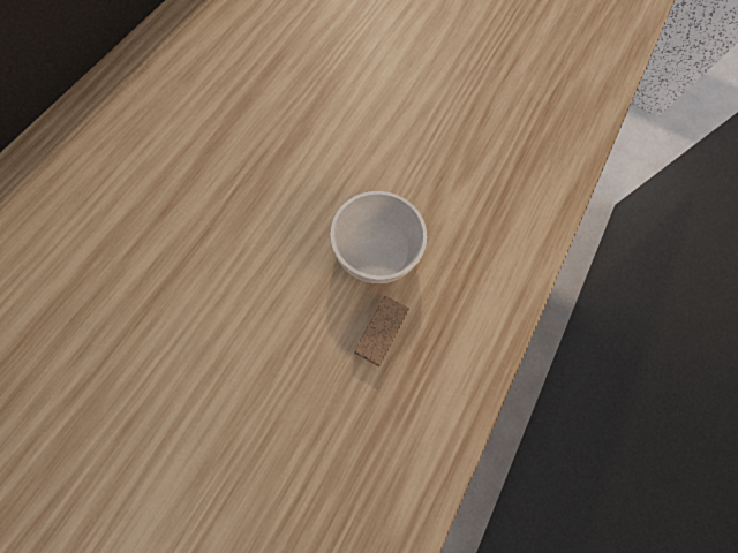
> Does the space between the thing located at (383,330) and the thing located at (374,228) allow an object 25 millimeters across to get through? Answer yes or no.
No
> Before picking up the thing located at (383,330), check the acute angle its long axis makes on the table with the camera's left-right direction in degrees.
62 deg
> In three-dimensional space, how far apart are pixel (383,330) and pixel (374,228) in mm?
127 millimeters
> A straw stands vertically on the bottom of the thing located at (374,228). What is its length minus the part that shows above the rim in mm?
43 millimeters
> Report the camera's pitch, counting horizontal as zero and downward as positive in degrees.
71 deg
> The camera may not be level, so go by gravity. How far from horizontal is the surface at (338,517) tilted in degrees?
0 deg
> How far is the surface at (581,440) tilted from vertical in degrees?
0 deg
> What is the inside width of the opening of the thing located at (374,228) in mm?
97 millimeters
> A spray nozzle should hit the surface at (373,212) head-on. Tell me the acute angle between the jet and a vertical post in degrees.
70 deg
